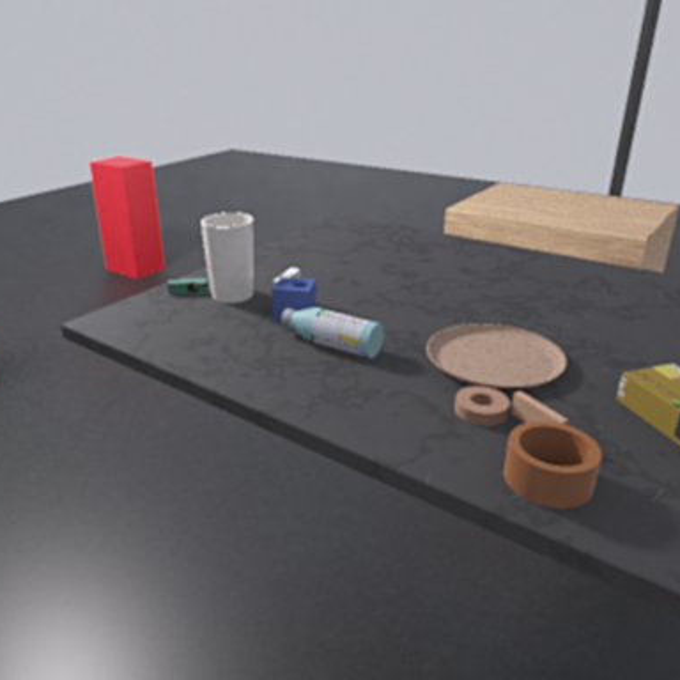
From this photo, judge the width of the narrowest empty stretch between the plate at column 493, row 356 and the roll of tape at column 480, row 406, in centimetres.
1.5 centimeters
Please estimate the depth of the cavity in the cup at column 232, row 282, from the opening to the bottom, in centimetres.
14.8 centimeters
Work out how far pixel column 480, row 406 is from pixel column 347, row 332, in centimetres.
24.5 centimeters
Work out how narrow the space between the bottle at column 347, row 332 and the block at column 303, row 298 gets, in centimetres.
2.2 centimeters
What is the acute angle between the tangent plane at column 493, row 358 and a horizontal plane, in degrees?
0°
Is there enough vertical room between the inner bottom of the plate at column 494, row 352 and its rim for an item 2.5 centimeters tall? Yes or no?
no
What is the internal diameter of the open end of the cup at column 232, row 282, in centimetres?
9.0 centimeters
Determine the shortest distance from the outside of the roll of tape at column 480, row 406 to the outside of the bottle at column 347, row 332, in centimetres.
16.5 centimeters
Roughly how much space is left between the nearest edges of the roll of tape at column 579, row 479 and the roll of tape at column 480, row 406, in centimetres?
6.8 centimeters
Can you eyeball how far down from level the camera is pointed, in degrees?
27°
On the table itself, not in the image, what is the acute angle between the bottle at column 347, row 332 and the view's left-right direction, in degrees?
31°
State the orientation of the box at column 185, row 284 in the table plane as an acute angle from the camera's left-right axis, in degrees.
2°
